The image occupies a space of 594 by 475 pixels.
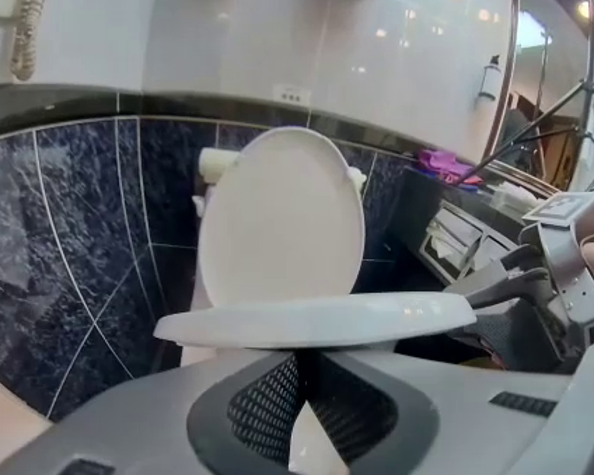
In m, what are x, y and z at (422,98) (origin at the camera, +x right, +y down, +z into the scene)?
(0.383, -0.424, 0.517)

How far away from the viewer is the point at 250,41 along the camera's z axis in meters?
0.40

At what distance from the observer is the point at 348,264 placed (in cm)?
48.0

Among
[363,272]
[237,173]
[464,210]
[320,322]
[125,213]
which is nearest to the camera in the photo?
[320,322]

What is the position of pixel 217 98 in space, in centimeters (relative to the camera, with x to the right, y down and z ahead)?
(-20.5, -35.5, 46.8)

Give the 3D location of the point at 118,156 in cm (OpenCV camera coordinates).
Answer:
(-43.5, -19.4, 40.8)

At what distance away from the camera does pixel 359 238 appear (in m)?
0.46

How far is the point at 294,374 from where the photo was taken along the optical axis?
9.6cm

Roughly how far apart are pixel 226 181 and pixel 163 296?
2.191 feet

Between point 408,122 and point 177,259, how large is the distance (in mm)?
892

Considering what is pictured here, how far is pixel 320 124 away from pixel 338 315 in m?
0.56

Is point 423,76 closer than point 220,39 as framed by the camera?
No

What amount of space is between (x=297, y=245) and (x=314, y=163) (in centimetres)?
17.6

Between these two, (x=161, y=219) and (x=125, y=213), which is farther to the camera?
(x=161, y=219)

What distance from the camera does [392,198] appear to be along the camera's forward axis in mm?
682

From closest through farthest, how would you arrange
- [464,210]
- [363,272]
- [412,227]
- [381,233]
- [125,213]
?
1. [464,210]
2. [125,213]
3. [412,227]
4. [381,233]
5. [363,272]

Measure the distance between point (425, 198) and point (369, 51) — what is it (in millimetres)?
445

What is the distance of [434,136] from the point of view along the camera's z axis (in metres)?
0.58

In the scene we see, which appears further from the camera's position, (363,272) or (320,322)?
(363,272)

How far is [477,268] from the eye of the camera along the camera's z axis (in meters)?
0.38

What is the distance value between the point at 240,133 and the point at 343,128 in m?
0.29

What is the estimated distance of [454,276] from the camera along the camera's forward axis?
1.439ft

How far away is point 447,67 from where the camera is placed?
466 mm
